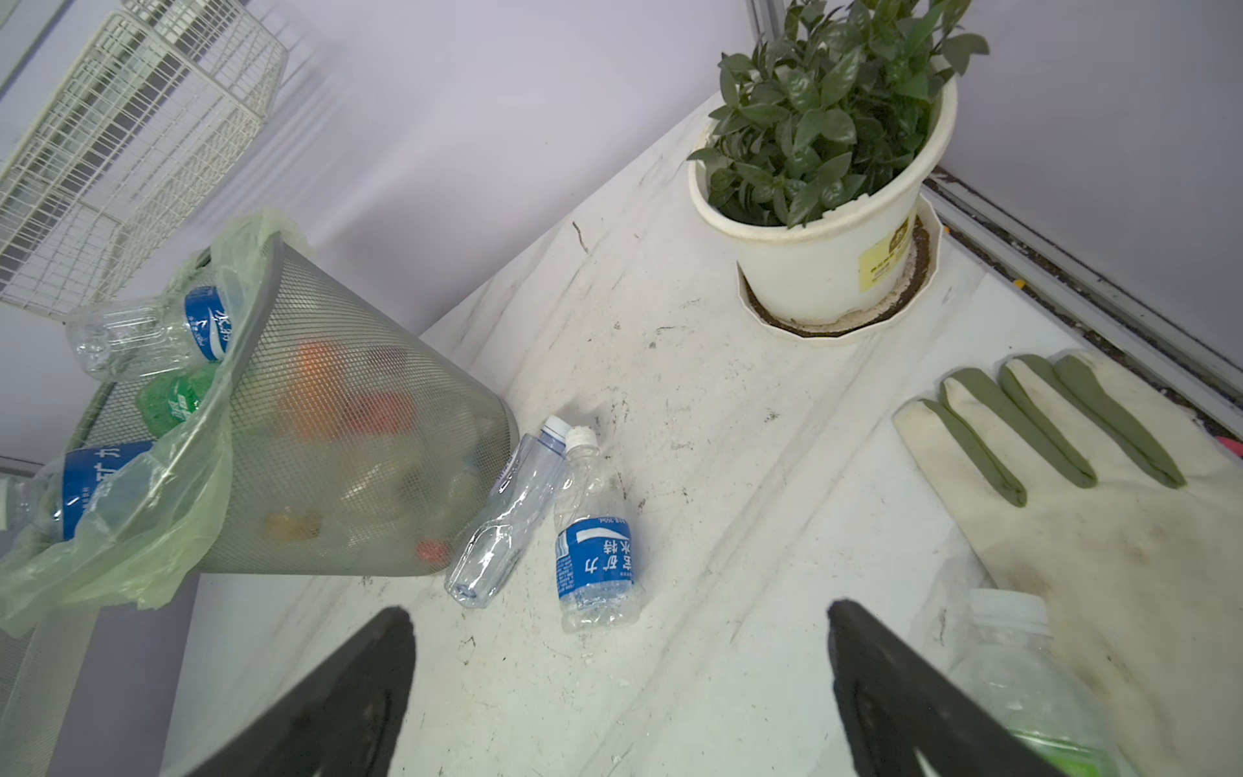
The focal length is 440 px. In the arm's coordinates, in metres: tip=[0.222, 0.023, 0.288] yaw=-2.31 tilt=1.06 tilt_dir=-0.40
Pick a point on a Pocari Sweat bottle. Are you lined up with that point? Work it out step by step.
Pocari Sweat bottle: pixel (597, 592)
Going straight down, the gripper lands at: (808, 628)
Offset right in the picture ≈ -0.136 m
Offset up in the picture ≈ 0.023 m
Picture right, in the arm's axes = (cos(yaw), sin(yaw)) = (cos(-2.31), sin(-2.31)) = (-0.674, -0.739)
Picture up, in the arm's axes = (-sin(yaw), cos(yaw)) = (0.739, -0.674)
Move = offset right × picture right + offset up × picture up = -0.136 × (-0.674, -0.739) + 0.023 × (0.739, -0.674) = (0.109, 0.085) m
Goal = tip + move = (0.222, 0.023) + (0.109, 0.085) = (0.331, 0.108) m
Distance to move = √(0.109² + 0.085²) = 0.138 m
Lined up (within 0.02 m)? 0.138 ≥ 0.02, so no
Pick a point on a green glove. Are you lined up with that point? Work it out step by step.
Green glove: pixel (1089, 492)
Going straight down, the gripper lands at: (808, 628)
Offset right in the picture ≈ 0.172 m
Offset up in the picture ≈ 0.065 m
Picture right, in the arm's axes = (cos(yaw), sin(yaw)) = (cos(-2.31), sin(-2.31)) = (-0.674, -0.739)
Picture up, in the arm's axes = (-sin(yaw), cos(yaw)) = (0.739, -0.674)
Move = offset right × picture right + offset up × picture up = 0.172 × (-0.674, -0.739) + 0.065 × (0.739, -0.674) = (-0.068, -0.171) m
Goal = tip + move = (0.222, 0.023) + (-0.068, -0.171) = (0.154, -0.148) m
Distance to move = √((-0.068)² + (-0.171)²) = 0.184 m
Lined up (within 0.02 m)? 0.184 ≥ 0.02, so no
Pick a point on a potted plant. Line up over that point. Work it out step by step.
Potted plant: pixel (826, 138)
Going straight down, the gripper lands at: (808, 628)
Offset right in the picture ≈ 0.083 m
Offset up in the picture ≈ 0.230 m
Picture right, in the arm's axes = (cos(yaw), sin(yaw)) = (cos(-2.31), sin(-2.31)) = (-0.674, -0.739)
Picture up, in the arm's axes = (-sin(yaw), cos(yaw)) = (0.739, -0.674)
Move = offset right × picture right + offset up × picture up = 0.083 × (-0.674, -0.739) + 0.230 × (0.739, -0.674) = (0.114, -0.216) m
Goal = tip + move = (0.222, 0.023) + (0.114, -0.216) = (0.336, -0.193) m
Distance to move = √(0.114² + (-0.216)²) = 0.244 m
Lined up to begin with (within 0.02 m)? 0.244 ≥ 0.02, so no
